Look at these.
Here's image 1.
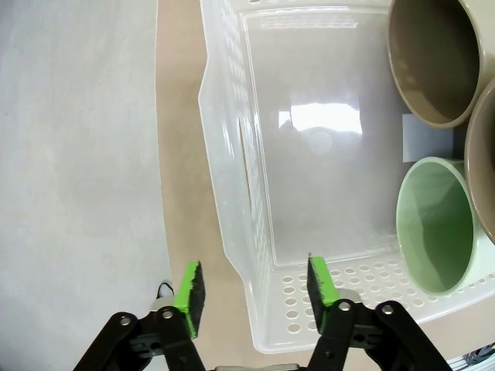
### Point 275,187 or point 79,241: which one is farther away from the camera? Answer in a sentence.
Ranking point 275,187 and point 79,241 by depth, the farther comes out as point 79,241.

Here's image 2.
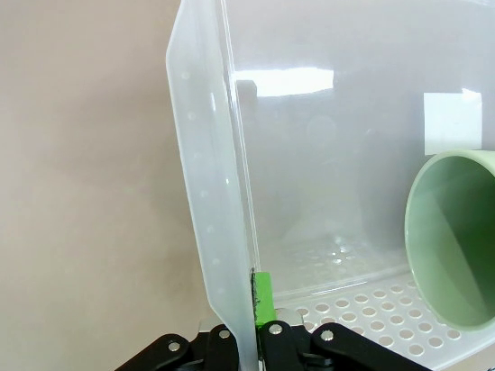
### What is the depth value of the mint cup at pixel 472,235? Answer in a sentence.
The mint cup at pixel 472,235 lies at roughly 0.184 m from the camera.

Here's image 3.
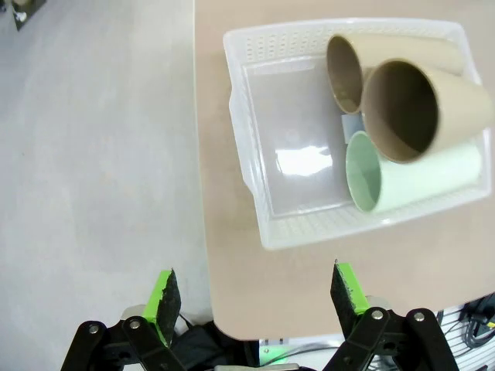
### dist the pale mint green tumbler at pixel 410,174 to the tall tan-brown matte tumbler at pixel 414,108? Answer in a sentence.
Between the pale mint green tumbler at pixel 410,174 and the tall tan-brown matte tumbler at pixel 414,108, the distance is 0.069 m.

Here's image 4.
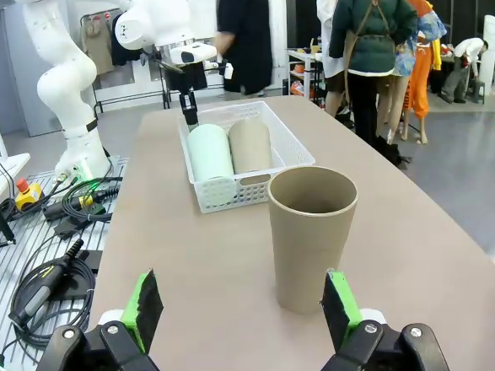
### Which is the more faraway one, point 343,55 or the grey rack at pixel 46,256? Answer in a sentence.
Of point 343,55 and the grey rack at pixel 46,256, the more remote from the camera is point 343,55.

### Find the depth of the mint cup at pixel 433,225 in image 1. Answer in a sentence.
Seen from the camera, the mint cup at pixel 433,225 in image 1 lies at a depth of 0.172 m.

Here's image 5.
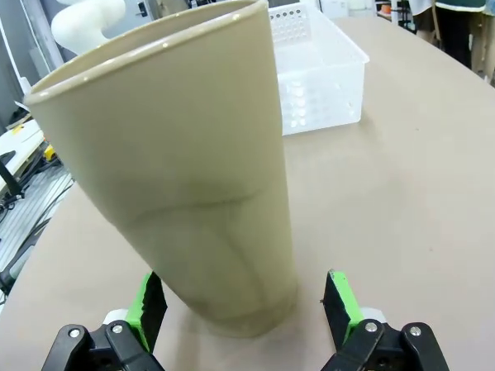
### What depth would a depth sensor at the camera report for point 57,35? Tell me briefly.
The distance from the camera to point 57,35 is 0.559 m.

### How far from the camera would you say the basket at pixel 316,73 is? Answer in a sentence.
In this image, the depth of the basket at pixel 316,73 is roughly 0.252 m.

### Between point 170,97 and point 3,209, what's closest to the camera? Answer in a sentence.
Between point 170,97 and point 3,209, the lens is nearest to point 170,97.

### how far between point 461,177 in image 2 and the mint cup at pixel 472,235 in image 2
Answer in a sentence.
Going straight from point 461,177 in image 2 to the mint cup at pixel 472,235 in image 2 covers 0.047 m.

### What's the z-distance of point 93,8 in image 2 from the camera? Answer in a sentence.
The camera is separated from point 93,8 in image 2 by 0.155 m.

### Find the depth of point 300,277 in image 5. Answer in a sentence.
The range from the camera to point 300,277 in image 5 is 0.183 m.

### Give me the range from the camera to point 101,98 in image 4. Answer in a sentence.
The z-distance from the camera to point 101,98 in image 4 is 3.816 m.

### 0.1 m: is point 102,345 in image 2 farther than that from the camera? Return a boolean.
true

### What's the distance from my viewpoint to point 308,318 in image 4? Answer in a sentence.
In camera coordinates, point 308,318 in image 4 has a depth of 0.334 m.

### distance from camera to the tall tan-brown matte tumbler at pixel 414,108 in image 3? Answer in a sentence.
Looking through the camera, the tall tan-brown matte tumbler at pixel 414,108 in image 3 is about 0.241 m away.

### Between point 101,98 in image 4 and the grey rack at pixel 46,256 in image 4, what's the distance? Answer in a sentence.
The grey rack at pixel 46,256 in image 4 lies at a distance from point 101,98 in image 4 of about 3.804 m.

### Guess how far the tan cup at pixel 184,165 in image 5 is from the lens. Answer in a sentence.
The distance from the camera to the tan cup at pixel 184,165 in image 5 is 0.076 m.

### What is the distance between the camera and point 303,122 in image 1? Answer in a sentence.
The range from the camera to point 303,122 in image 1 is 0.181 m.

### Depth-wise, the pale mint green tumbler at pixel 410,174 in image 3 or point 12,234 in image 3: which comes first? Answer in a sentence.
Between the pale mint green tumbler at pixel 410,174 in image 3 and point 12,234 in image 3, the one closer to the camera is the pale mint green tumbler at pixel 410,174 in image 3.

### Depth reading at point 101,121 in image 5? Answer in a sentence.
Looking through the camera, point 101,121 in image 5 is about 0.062 m away.

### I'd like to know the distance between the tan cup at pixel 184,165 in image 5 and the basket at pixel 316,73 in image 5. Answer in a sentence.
The distance from the tan cup at pixel 184,165 in image 5 to the basket at pixel 316,73 in image 5 is 0.215 m.

